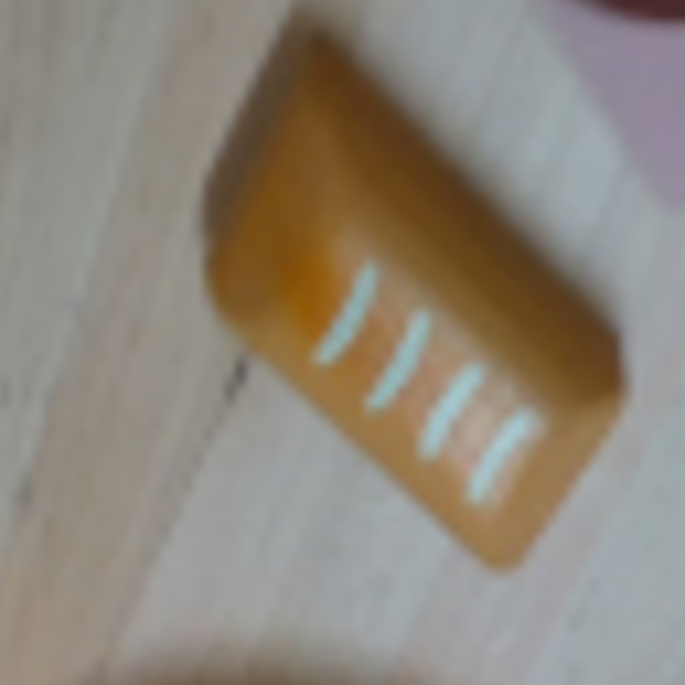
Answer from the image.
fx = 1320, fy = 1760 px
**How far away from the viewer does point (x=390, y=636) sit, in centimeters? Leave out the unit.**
36

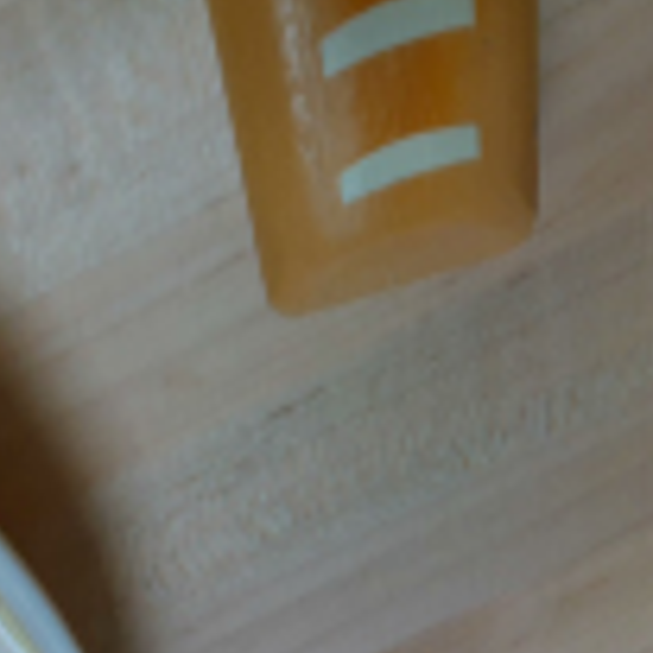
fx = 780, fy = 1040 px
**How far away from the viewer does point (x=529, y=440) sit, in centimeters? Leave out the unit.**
18

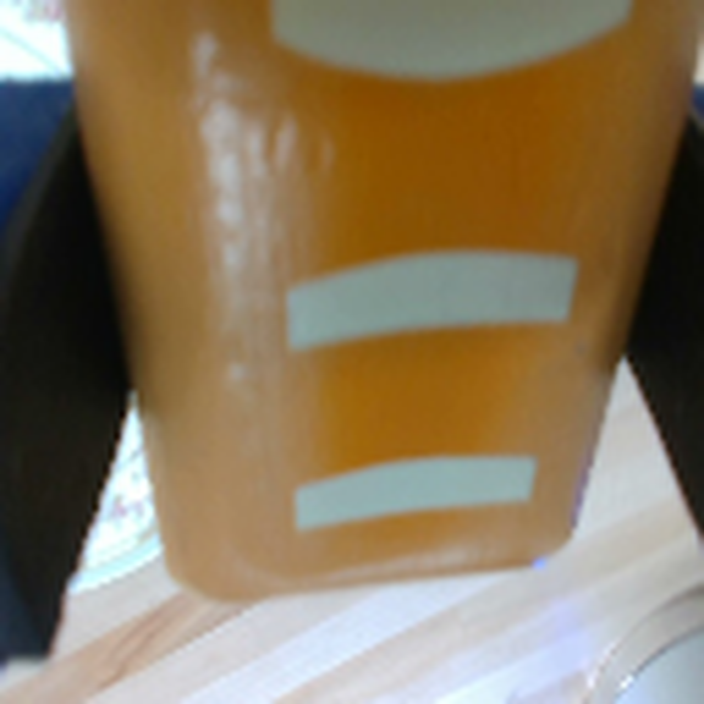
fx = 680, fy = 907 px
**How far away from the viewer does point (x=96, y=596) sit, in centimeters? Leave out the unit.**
41

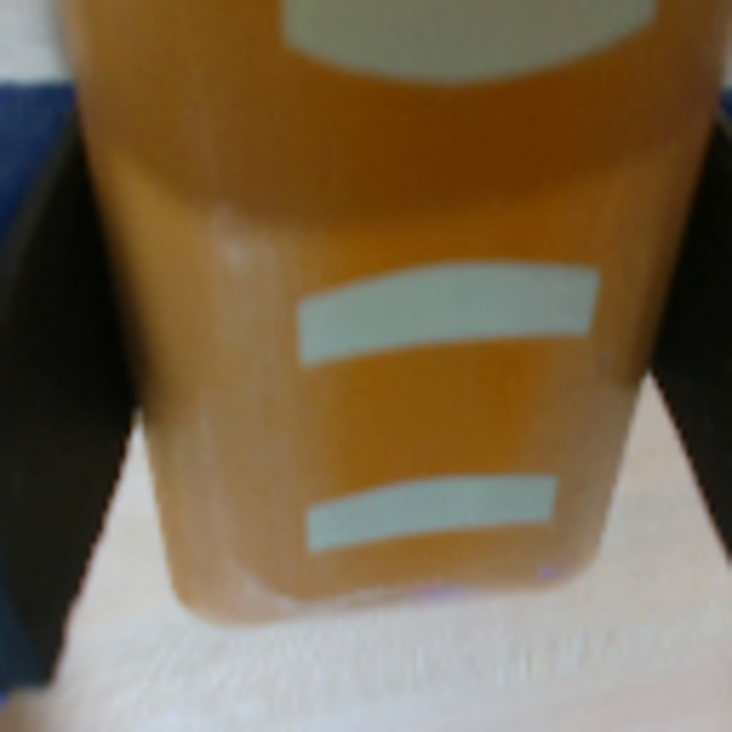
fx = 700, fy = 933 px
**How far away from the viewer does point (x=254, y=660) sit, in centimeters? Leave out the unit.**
13

